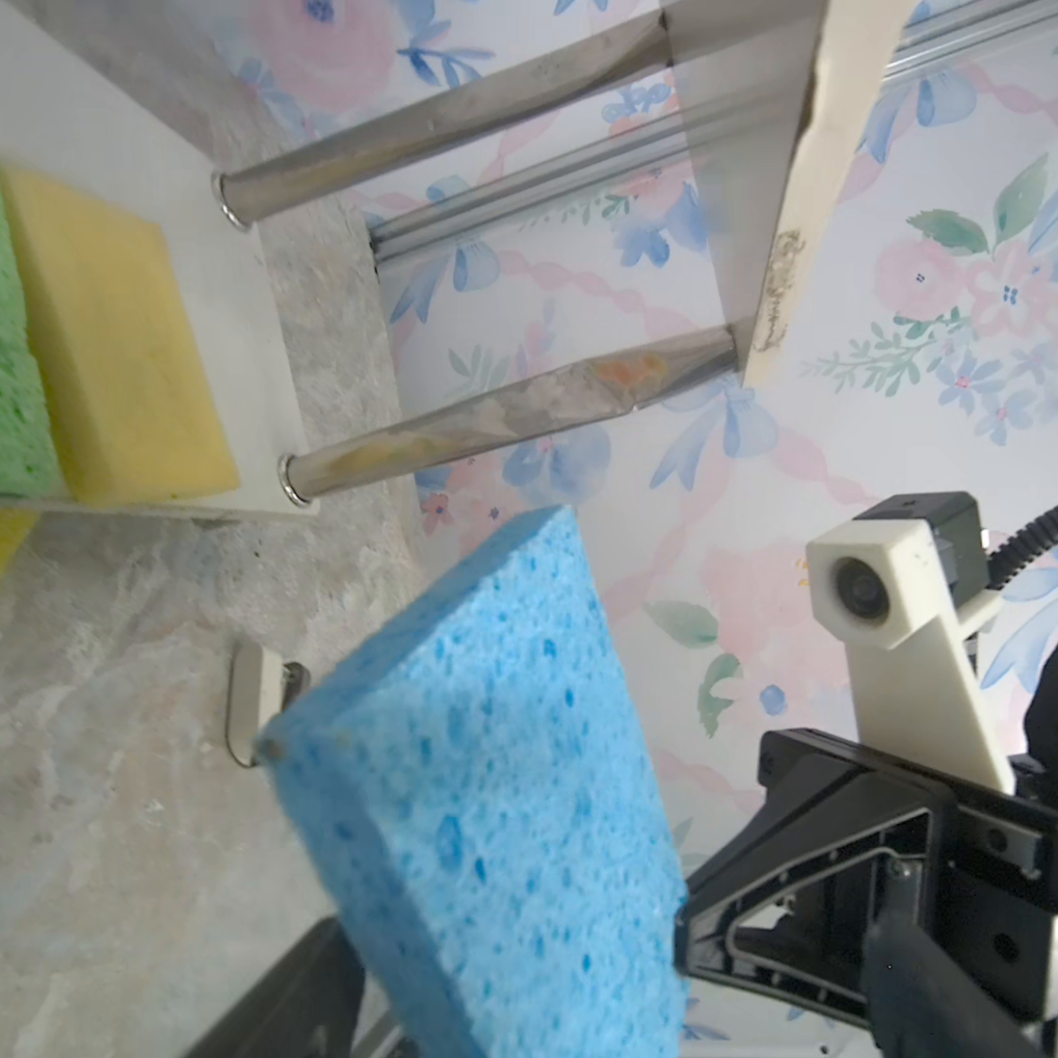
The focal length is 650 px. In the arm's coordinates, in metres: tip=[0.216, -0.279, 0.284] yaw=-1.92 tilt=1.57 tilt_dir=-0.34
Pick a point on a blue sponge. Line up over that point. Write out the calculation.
Blue sponge: pixel (465, 781)
Going straight down, the gripper lands at: (509, 963)
Error right in the image ~ -0.025 m
Error up in the image ~ 0.009 m
Image right, in the arm's axes = (cos(yaw), sin(yaw)) = (cos(-1.92), sin(-1.92)) = (-0.342, -0.940)
Image up, in the arm's axes = (-sin(yaw), cos(yaw)) = (0.940, -0.342)
Move = error right * image right + error up * image up = -0.025 * (-0.342, -0.940) + 0.009 * (0.940, -0.342) = (0.017, 0.020) m
Goal = tip + move = (0.216, -0.279) + (0.017, 0.020) = (0.233, -0.259) m
Length of the move = sqrt(0.017**2 + 0.020**2) = 0.026 m
Already lined up (within 0.02 m)? 0.026 >= 0.02, so no
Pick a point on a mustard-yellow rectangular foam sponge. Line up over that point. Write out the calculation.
Mustard-yellow rectangular foam sponge: pixel (138, 432)
Going straight down, the gripper lands at: (509, 963)
Error right in the image ~ -0.076 m
Error up in the image ~ 0.194 m
Image right, in the arm's axes = (cos(yaw), sin(yaw)) = (cos(-1.92), sin(-1.92)) = (-0.342, -0.940)
Image up, in the arm's axes = (-sin(yaw), cos(yaw)) = (0.940, -0.342)
Move = error right * image right + error up * image up = -0.076 * (-0.342, -0.940) + 0.194 * (0.940, -0.342) = (0.208, 0.005) m
Goal = tip + move = (0.216, -0.279) + (0.208, 0.005) = (0.424, -0.274) m
Length of the move = sqrt(0.208**2 + 0.005**2) = 0.208 m
Already lined up (within 0.02 m)? 0.208 >= 0.02, so no
